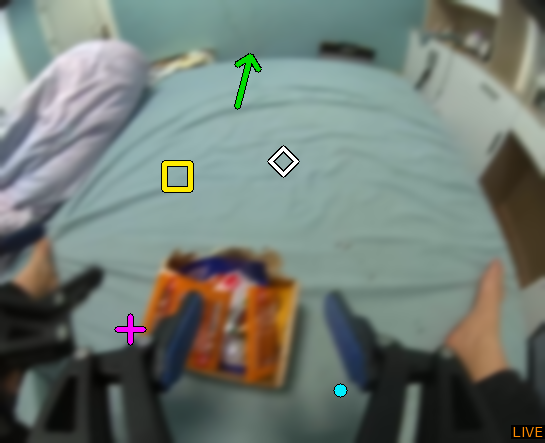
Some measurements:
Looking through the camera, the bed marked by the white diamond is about 20 inches away.
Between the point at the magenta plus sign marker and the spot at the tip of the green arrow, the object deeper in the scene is the spot at the tip of the green arrow.
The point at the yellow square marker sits 20 inches from the camera.
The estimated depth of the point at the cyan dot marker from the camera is 8 inches.
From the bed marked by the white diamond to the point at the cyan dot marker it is 18 inches.
